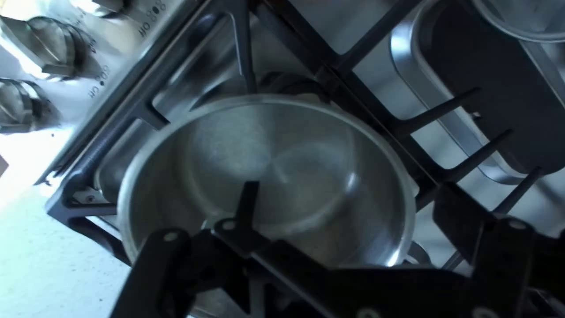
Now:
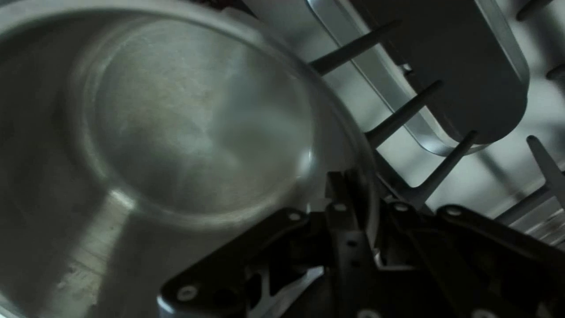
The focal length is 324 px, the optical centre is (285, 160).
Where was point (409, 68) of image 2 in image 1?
[478, 115]
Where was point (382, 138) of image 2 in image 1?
[462, 174]
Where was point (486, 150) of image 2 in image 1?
[543, 179]
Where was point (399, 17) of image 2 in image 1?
[470, 77]
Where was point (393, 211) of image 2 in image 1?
on the gripper
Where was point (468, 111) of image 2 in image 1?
[529, 148]
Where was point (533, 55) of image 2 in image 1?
out of view
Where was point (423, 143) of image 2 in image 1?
[487, 172]
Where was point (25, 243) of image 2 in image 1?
hidden
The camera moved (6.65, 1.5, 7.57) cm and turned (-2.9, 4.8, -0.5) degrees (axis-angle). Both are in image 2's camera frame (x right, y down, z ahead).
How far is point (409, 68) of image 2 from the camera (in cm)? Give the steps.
In image 1: (478, 115)
Lens distortion: small
Corrected for the turn = (478, 115) rotated by (2.9, -4.8, 0.5) degrees = (445, 102)
Shift in x = 445 - 409 = 36 px
Pixels from centre = 445 - 285 = 160 px
Depth = (focal length · move right - pixels from centre · move ahead) / shift = (324 · 6.65 - 160 · 7.57) / 36 = (2154.6 - 1211.2) / 36 = 943.4 / 36 = 26.2 cm
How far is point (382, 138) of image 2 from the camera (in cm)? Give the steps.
In image 1: (462, 174)
Lens distortion: small
Corrected for the turn = (462, 174) rotated by (2.9, -4.8, 0.5) degrees = (428, 159)
Shift in x = 428 - 382 = 46 px
Pixels from centre = 428 - 285 = 143 px
Depth = (focal length · move right - pixels from centre · move ahead) / shift = (324 · 6.65 - 143 · 7.57) / 46 = (2154.6 - 1082.51) / 46 = 1072.09 / 46 = 23.3 cm
